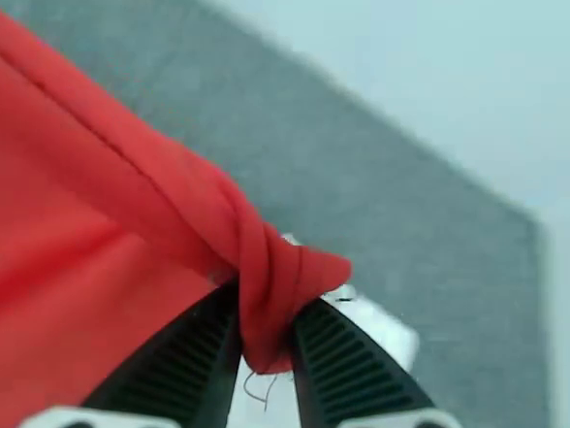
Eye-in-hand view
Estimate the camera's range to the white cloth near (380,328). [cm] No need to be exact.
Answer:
That's 39 centimetres.
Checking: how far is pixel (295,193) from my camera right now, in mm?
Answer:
Maybe 388 millimetres.
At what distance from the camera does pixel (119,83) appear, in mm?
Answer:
347 millimetres from the camera.
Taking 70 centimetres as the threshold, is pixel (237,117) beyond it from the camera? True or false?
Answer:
false
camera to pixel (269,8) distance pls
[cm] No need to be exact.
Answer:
It's roughly 46 centimetres from the lens.
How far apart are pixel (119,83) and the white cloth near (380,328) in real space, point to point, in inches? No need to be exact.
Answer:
About 12 inches.
